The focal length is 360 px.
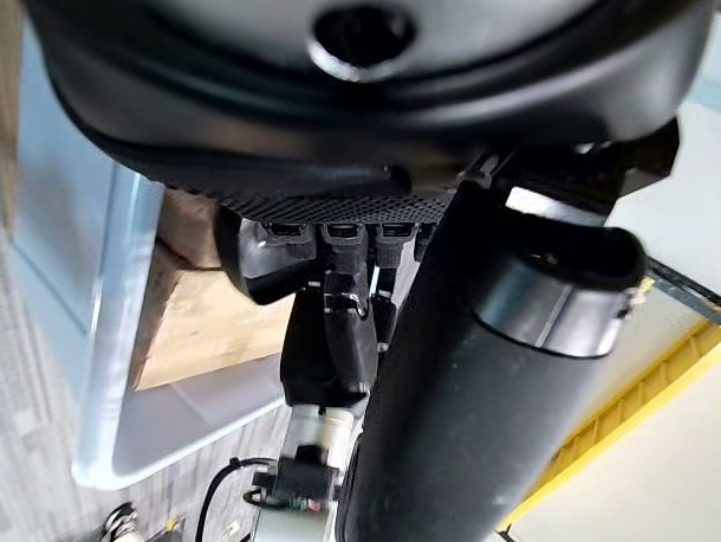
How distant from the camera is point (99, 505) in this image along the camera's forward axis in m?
1.211

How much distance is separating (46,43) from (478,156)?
0.059m

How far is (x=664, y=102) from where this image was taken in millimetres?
44

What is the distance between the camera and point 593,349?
0.180 ft

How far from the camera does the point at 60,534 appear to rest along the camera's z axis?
113.1 centimetres

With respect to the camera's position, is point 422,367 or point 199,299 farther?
point 199,299

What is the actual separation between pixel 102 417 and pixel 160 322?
11.7cm

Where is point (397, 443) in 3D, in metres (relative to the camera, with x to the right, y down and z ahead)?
(0.008, 0.035, 0.071)

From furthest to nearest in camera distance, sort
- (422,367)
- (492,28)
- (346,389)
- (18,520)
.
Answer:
(18,520)
(346,389)
(422,367)
(492,28)

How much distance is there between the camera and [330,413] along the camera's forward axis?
0.858ft

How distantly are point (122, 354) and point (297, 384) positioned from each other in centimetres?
13.5

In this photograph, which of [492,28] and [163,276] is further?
[163,276]

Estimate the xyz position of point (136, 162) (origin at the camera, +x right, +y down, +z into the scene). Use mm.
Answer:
(-38, -18, 64)

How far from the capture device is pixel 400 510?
0.077m

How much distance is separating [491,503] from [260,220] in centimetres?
9.4

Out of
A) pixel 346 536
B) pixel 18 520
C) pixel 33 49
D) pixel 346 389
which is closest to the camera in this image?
pixel 346 536

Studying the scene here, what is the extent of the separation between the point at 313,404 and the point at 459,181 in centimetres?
23.7

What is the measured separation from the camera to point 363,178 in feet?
0.199

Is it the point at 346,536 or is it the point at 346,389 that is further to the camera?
the point at 346,389

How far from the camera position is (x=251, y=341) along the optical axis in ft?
1.757

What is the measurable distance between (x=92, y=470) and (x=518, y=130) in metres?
0.433

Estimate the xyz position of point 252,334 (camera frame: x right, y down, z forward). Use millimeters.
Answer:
(-158, 94, 527)

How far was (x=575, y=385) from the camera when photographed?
2.31 inches
